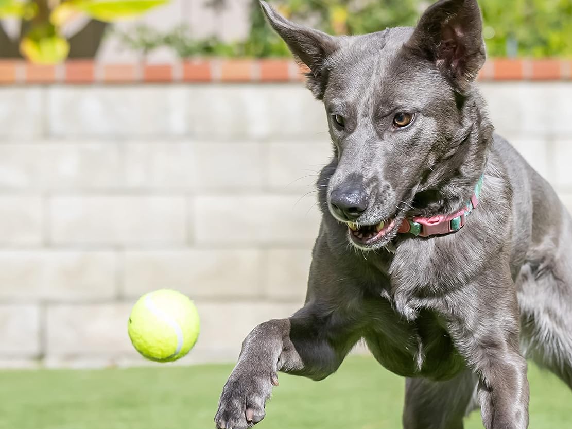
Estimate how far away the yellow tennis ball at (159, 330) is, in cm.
321.9
